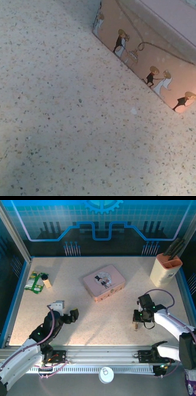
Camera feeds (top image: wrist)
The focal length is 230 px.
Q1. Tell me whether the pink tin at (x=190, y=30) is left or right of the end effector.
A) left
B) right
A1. B)

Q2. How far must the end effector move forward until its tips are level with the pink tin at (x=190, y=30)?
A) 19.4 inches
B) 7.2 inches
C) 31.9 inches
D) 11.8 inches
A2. B)

